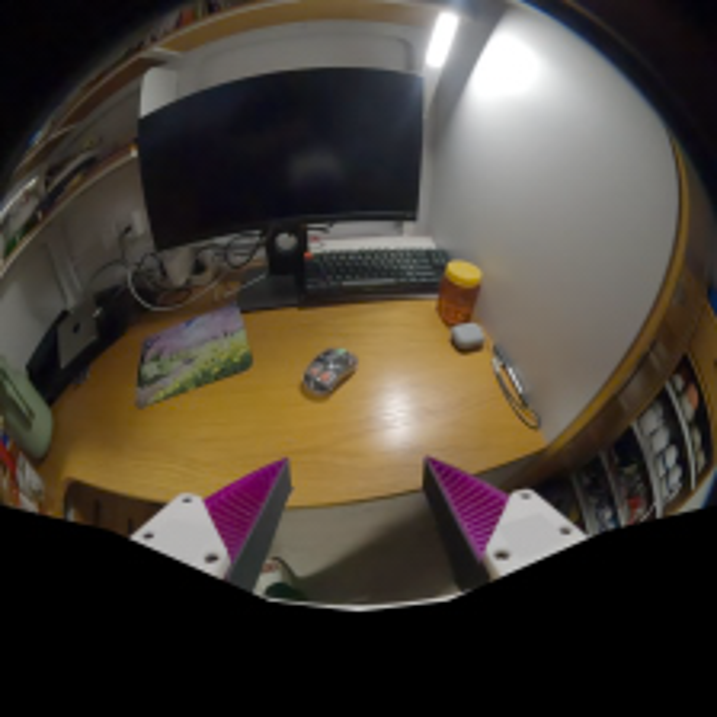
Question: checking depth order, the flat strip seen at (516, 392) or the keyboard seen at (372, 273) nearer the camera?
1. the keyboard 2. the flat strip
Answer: 2. the flat strip

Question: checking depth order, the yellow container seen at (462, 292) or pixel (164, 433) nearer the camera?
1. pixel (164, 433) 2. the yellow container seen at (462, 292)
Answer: 1. pixel (164, 433)

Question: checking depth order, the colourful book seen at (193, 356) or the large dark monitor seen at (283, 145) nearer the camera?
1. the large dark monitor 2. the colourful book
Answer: 1. the large dark monitor

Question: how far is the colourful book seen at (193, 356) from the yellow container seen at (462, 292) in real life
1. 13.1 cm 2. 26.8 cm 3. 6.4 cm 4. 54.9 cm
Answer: 4. 54.9 cm

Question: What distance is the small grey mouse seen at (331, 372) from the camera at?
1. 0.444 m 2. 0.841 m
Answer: 1. 0.444 m

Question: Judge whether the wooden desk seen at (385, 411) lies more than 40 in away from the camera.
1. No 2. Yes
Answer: 1. No

